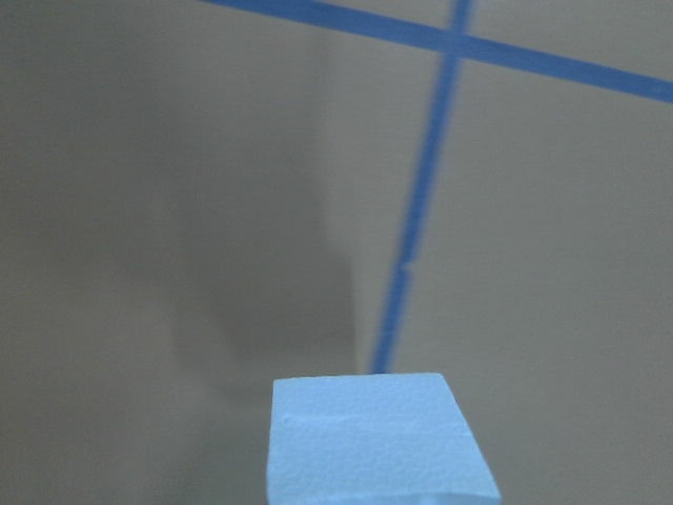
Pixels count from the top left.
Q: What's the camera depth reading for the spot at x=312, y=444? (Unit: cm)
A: 14 centimetres
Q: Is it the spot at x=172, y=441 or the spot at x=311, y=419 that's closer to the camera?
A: the spot at x=311, y=419
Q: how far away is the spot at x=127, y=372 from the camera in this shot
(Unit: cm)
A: 23 centimetres
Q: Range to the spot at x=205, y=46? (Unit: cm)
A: 21 centimetres
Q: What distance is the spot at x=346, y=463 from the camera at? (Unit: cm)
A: 13 centimetres
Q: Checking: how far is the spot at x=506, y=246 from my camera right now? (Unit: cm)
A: 24 centimetres
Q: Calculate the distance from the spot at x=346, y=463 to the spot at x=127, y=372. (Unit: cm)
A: 14 centimetres
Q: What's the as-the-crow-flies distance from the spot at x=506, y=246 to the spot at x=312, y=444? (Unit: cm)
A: 15 centimetres
